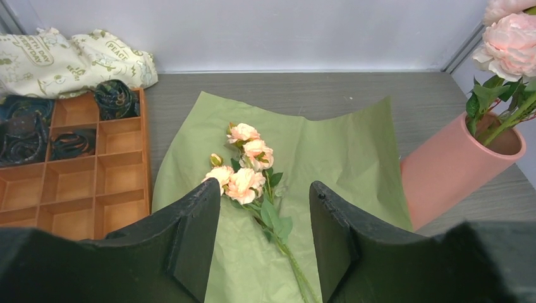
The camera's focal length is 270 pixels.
### Say the peach bloom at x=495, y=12 is blown leftward. Does it drift toward the edge or the middle of the image?
Options: the middle | the edge
the middle

### If the gripper moved left, as seen from its wrist camera, would that carry it toward the peach bloom?
Options: no | yes
no

